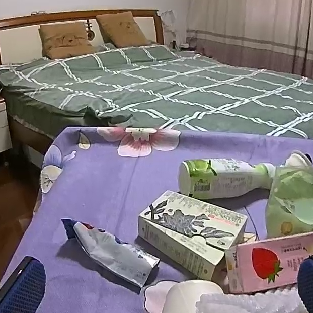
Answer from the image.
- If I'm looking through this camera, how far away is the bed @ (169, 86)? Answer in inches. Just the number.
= 69.5
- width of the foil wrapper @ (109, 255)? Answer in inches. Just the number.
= 1.5
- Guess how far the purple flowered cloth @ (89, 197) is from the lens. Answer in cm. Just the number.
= 45.0
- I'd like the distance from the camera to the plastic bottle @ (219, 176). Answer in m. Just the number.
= 0.429
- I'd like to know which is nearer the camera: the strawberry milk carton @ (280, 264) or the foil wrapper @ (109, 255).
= strawberry milk carton
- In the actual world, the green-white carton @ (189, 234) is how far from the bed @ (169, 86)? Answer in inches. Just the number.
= 60.8
